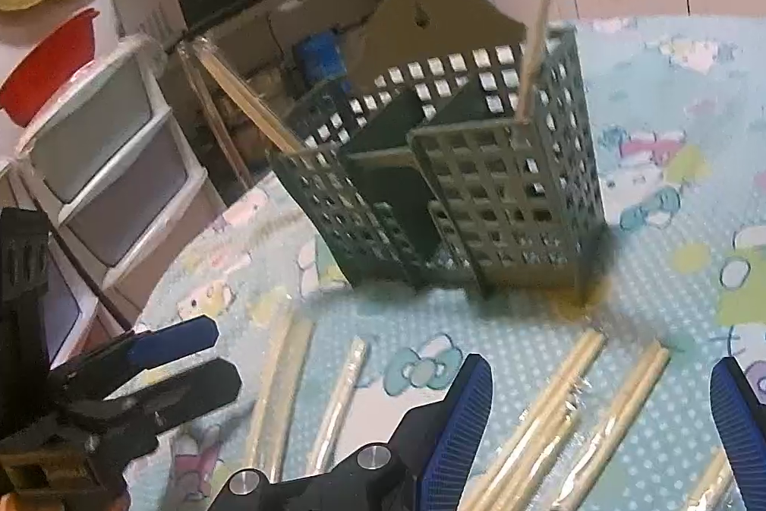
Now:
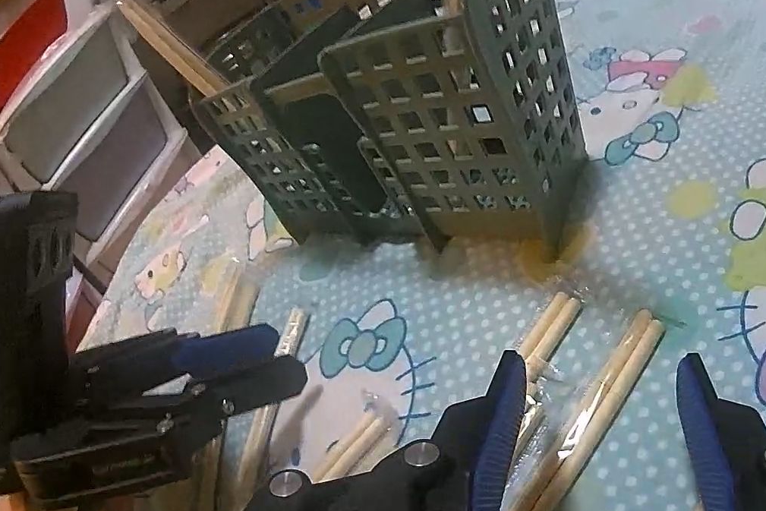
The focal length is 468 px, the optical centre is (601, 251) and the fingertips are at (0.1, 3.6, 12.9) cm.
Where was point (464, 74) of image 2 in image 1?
[527, 161]
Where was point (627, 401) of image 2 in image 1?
[643, 407]
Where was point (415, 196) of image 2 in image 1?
[472, 251]
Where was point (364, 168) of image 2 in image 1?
[429, 226]
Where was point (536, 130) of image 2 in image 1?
[573, 203]
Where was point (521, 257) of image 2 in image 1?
[556, 302]
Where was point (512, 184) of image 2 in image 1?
[554, 245]
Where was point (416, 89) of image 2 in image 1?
[485, 169]
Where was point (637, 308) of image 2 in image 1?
[649, 340]
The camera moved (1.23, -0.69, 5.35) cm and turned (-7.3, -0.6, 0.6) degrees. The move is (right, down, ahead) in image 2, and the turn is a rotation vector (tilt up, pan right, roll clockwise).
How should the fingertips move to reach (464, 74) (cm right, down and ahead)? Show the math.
Match in image 1: (527, 161)
Lens distortion: too large to triangulate
Estimated depth ≈ 12.9 cm
Right of the camera ≈ -4.1 cm
Down from the camera ≈ -5.3 cm
Offset = (right, down, depth) - fingertips = (-4.1, -5.3, 12.9) - (0.1, 3.6, 12.9) = (-4.2, -8.9, 0.0) cm
Between the fingers? no
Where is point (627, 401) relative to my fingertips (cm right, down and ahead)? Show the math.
Match in image 1: (643, 407)
Lens distortion: small
Corrected for the turn = (643, 407) rotated by (7.3, 0.6, -0.6) degrees = (648, 343)
Disparity in y = 343 - 401 = -58 px
Pixels from centre = 343 - 251 = 92 px
Depth = (focal length * move down - pixels from centre * move ahead) / disparity = (468 * (-0.69) - 92 * 5.35) / (-58) = (-322.92 - 492.2) / (-58) = -815.12 / (-58) = 14.1 cm
Right of the camera ≈ 0.8 cm
Down from the camera ≈ 4.7 cm
Offset = (right, down, depth) - fingertips = (0.8, 4.7, 14.1) - (0.1, 3.6, 12.9) = (0.7, 1.1, 1.2) cm
Between the fingers? maybe
